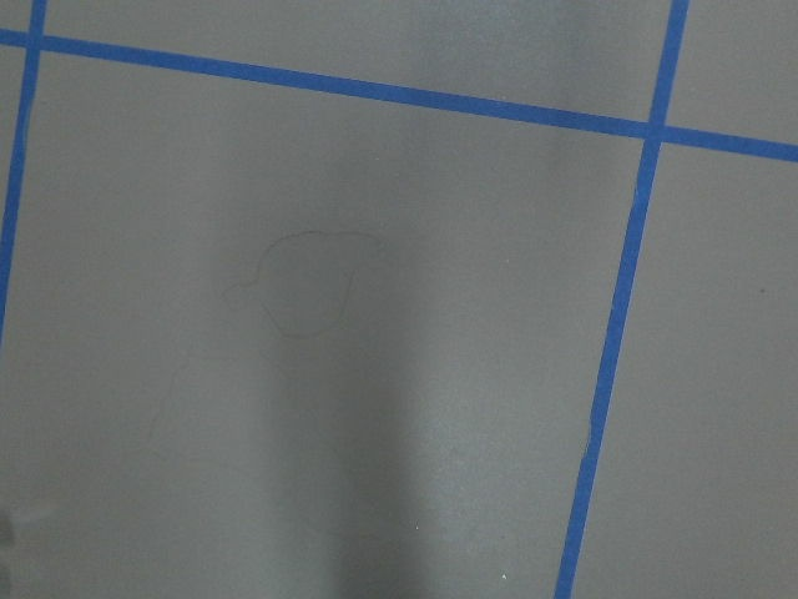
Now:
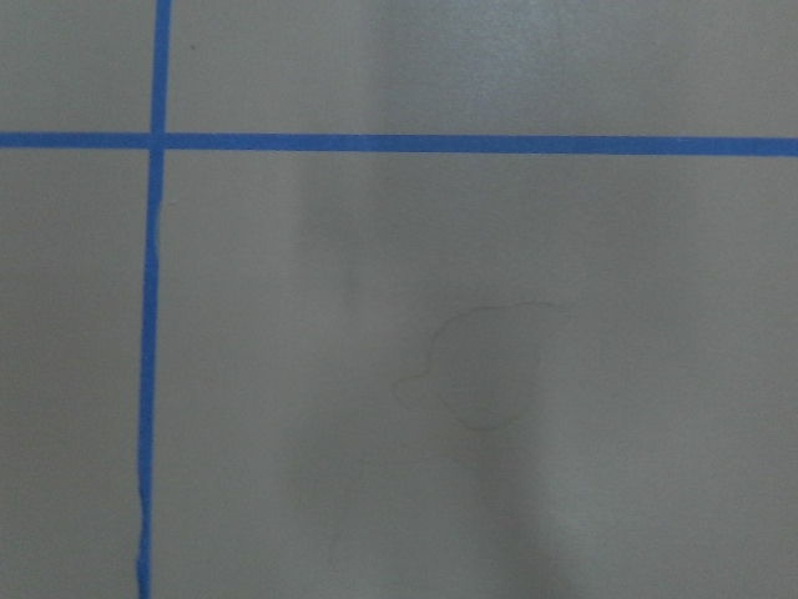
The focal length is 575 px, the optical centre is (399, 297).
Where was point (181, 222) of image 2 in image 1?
[50, 120]
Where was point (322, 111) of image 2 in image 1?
[188, 34]
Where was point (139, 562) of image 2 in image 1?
out of view
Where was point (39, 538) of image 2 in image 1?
out of view
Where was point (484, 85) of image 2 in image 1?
[335, 31]
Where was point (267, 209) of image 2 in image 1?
[129, 118]
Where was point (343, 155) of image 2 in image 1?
[203, 78]
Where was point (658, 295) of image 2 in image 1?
[459, 239]
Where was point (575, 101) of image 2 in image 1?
[412, 58]
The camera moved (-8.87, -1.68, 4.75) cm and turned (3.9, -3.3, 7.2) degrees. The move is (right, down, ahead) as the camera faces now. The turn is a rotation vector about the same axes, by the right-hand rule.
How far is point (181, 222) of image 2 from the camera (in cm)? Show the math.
Same point in image 1: (50, 120)
Lens distortion: small
With the camera's turn undone = (50, 120) rotated by (-3.9, 3.3, -7.2) degrees = (83, 208)
Disparity in x = 83 − 181 = -98 px
Pixels from centre = 83 − 399 = -316 px
Depth = (focal length × move right − pixels from centre × move ahead) / disparity = (575 × (-8.87) − (-316) × 4.75) / (-98) = (-5100.25 − (-1501)) / (-98) = -3599.25 / (-98) = 36.7 cm
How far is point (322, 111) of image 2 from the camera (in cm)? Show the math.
Same point in image 1: (188, 34)
Lens distortion: small
With the camera's turn undone = (188, 34) rotated by (-3.9, 3.3, -7.2) degrees = (203, 109)
Disparity in x = 203 − 322 = -119 px
Pixels from centre = 203 − 399 = -196 px
Depth = (focal length × move right − pixels from centre × move ahead) / disparity = (575 × (-8.87) − (-196) × 4.75) / (-119) = (-5100.25 − (-931)) / (-119) = -4169.25 / (-119) = 35.0 cm
